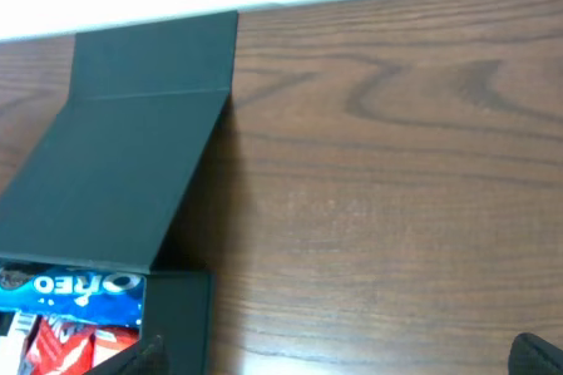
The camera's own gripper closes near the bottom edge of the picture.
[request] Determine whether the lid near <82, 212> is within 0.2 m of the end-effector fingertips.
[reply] No.
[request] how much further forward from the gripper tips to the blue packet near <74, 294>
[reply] 0.192 m.
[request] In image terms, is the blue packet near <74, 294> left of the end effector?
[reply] Yes.
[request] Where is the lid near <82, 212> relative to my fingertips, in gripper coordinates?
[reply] Left by 0.209 m / down by 0.064 m / forward by 0.232 m.
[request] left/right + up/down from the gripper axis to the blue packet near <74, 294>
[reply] Left by 0.206 m / down by 0.117 m.
